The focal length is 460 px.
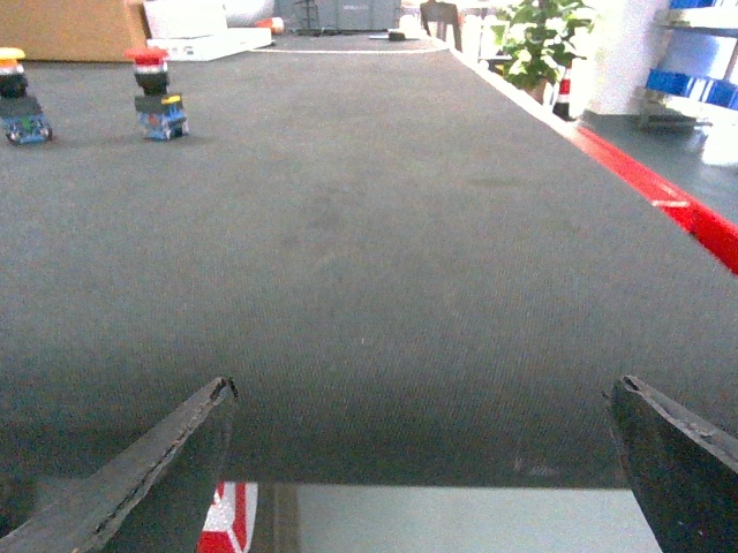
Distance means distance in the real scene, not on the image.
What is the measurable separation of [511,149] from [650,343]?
0.29 metres

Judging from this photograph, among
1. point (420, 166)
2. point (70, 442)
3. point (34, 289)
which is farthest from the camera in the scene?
point (420, 166)

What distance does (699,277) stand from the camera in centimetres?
24.2

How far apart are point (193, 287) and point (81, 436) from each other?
7.9cm

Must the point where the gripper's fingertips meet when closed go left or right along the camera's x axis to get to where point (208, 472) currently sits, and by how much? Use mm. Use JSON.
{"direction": "left", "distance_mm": 41}

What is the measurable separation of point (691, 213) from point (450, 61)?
0.94 meters

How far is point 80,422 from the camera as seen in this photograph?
0.615ft

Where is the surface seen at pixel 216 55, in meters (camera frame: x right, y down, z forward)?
(-0.410, -0.588, 1.177)

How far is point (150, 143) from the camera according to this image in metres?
0.44

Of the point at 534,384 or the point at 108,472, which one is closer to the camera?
the point at 108,472

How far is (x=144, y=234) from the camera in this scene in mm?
277

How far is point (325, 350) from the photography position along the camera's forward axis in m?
0.20

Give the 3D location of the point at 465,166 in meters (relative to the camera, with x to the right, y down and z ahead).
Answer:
(0.075, -0.103, 0.398)

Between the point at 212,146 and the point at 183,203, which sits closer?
the point at 183,203

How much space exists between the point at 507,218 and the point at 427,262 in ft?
0.27

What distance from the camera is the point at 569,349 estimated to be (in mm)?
203

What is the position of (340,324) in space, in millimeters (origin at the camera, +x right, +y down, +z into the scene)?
(-16, 17, 210)

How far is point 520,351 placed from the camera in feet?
0.66

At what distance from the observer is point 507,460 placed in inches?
7.34

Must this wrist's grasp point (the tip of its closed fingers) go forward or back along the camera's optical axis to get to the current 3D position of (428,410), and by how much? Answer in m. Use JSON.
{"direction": "forward", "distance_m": 0.087}

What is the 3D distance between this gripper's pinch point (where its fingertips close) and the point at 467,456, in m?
0.10

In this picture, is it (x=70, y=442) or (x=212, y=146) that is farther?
(x=212, y=146)

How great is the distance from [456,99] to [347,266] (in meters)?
0.52

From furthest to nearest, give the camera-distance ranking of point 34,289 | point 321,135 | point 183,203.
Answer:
point 321,135 → point 183,203 → point 34,289

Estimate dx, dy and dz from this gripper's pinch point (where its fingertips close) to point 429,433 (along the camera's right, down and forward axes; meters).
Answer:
(0.012, 0.036, 0.084)

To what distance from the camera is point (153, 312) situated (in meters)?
0.21

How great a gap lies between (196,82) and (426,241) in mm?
712
